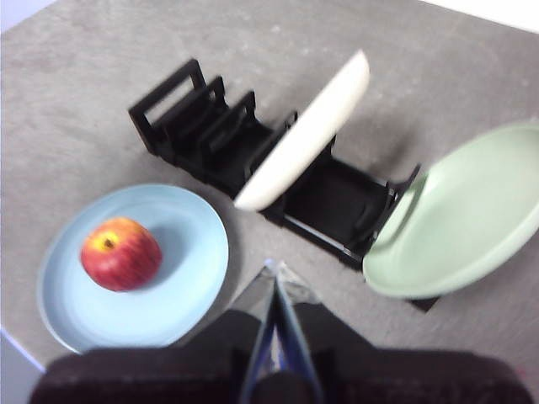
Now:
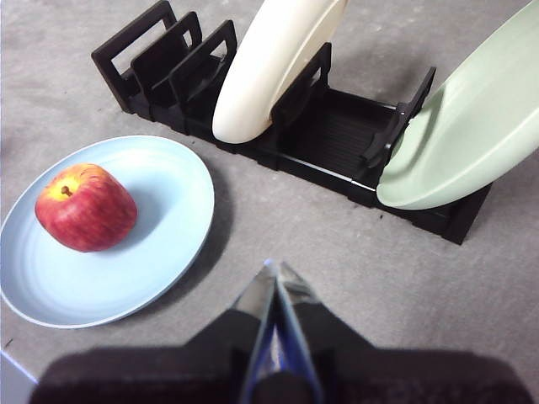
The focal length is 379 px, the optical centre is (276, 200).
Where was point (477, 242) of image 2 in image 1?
[440, 312]
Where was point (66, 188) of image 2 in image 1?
[108, 241]
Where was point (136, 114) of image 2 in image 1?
[160, 158]
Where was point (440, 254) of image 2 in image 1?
[409, 319]
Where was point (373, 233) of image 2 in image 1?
[357, 294]
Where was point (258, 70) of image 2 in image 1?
[278, 176]
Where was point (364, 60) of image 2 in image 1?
[364, 127]
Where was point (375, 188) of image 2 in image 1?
[361, 260]
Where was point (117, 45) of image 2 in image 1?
[150, 99]
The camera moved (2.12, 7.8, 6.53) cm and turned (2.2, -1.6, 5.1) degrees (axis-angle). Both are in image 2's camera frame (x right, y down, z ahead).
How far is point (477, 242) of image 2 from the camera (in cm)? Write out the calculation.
In image 1: (440, 312)
Lens distortion: small
With the camera's turn undone = (440, 312) rotated by (-2.2, 1.6, -5.1) degrees = (465, 314)
Disparity in y = 314 - 242 = 72 px
Pixels from centre = 314 - 200 = 114 px
Depth = (focal length · move down - pixels from centre · move ahead) / disparity = (379 · 7.8 - 114 · 6.53) / 72 = (2956.2 - 744.42) / 72 = 2211.78 / 72 = 30.7 cm
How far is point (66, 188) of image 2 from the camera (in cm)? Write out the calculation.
In image 1: (108, 241)
Lens distortion: small
With the camera's turn undone = (108, 241) rotated by (-2.2, 1.6, -5.1) degrees = (125, 269)
Disparity in y = 269 - 188 = 81 px
Pixels from centre = 269 - 200 = 69 px
Depth = (focal length · move down - pixels from centre · move ahead) / disparity = (379 · 7.8 - 69 · 6.53) / 81 = (2956.2 - 450.57) / 81 = 2505.63 / 81 = 30.9 cm
